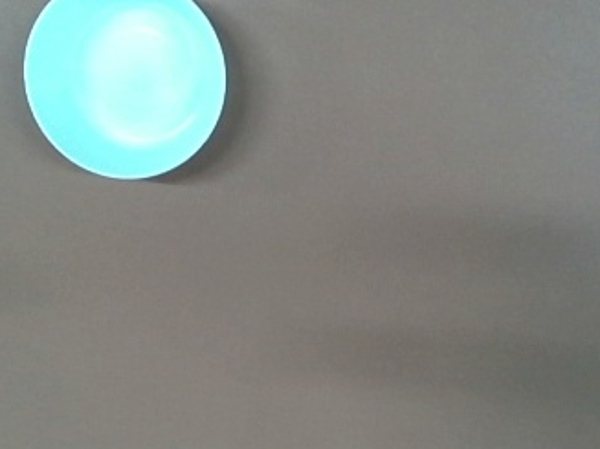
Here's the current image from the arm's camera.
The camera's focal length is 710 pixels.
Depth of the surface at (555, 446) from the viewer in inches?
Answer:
20.3 inches
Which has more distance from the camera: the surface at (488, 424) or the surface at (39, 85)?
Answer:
the surface at (488, 424)
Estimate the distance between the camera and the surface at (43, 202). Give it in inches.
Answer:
18.7 inches
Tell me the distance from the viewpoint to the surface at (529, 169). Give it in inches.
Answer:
18.6 inches
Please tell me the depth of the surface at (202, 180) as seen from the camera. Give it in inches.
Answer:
18.6 inches
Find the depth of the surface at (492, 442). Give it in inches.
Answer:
20.3 inches
